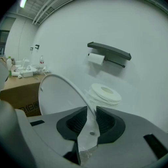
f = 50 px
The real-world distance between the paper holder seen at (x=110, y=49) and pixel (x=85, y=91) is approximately three hundred seventy-five millimetres.
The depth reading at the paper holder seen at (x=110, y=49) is two hundred twenty-one millimetres.
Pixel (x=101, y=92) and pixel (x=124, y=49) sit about three hundred sixty-seven millimetres from each other.
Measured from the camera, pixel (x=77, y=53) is four hundred eleven millimetres away.
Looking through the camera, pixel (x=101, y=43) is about two hundred ninety-six millimetres away.
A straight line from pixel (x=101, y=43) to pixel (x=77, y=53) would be two hundred nineteen millimetres long.
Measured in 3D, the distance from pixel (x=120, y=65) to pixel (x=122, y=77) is ninety-one millimetres.
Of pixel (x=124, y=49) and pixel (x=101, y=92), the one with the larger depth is pixel (x=124, y=49).
